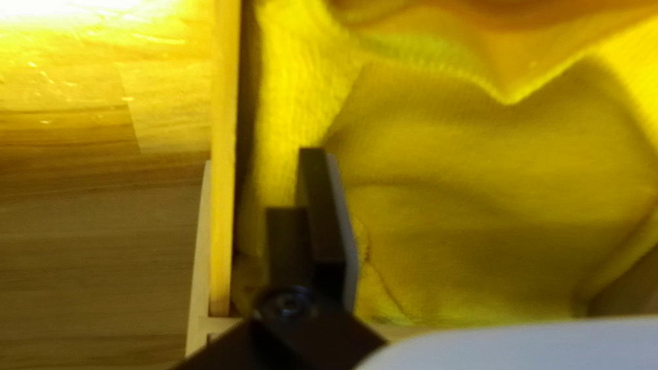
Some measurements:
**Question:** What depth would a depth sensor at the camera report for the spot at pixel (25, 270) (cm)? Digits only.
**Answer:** 32.8

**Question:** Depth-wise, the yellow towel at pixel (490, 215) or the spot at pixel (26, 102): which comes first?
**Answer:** yellow towel at pixel (490, 215)

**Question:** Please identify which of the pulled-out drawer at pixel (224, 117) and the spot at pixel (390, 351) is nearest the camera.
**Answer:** spot at pixel (390, 351)

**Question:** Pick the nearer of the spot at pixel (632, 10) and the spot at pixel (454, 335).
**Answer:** spot at pixel (454, 335)

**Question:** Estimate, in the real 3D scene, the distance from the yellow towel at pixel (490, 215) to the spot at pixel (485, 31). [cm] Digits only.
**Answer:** 7.0

